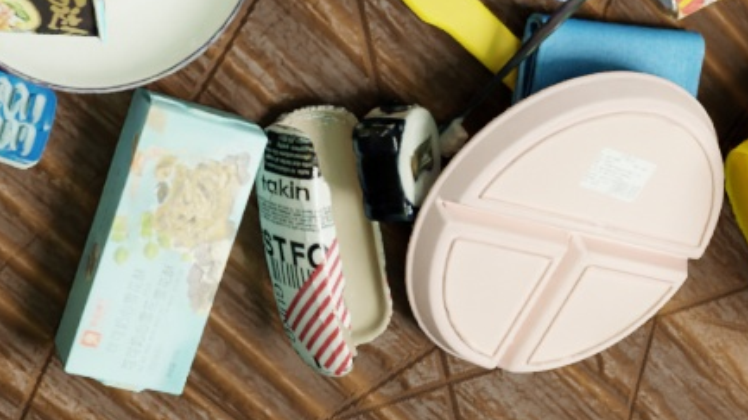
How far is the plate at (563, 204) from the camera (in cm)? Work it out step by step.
Edge pixels: (415, 222), (717, 222)
Real size ≈ 19.3 cm
Apparent size = 717 − 415 = 302 px
Focal length ≈ 1590 px
Depth = focal length × real size ÷ apparent size = 1590 × 19.3 ÷ 302 = 101.6 cm
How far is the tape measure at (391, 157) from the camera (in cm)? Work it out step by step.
Edge pixels: (397, 105), (397, 223)
Real size ≈ 7.3 cm
Apparent size = 223 − 105 = 118 px
Depth = focal length × real size ÷ apparent size = 1590 × 7.3 ÷ 118 = 98.4 cm
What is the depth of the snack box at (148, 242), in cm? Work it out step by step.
Edge pixels: (204, 107), (113, 387)
Real size ≈ 17.7 cm
Apparent size = √((204 − 113)² + (387 − 107)²) = 294 px
Depth = focal length × real size ÷ apparent size = 1590 × 17.7 ÷ 294 = 95.7 cm
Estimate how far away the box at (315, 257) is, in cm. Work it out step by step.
Edge pixels: (293, 110), (350, 369)
Real size ≈ 16.4 cm
Apparent size = √((350 − 293)² + (369 − 110)²) = 265 px
Depth = focal length × real size ÷ apparent size = 1590 × 16.4 ÷ 265 = 98.4 cm
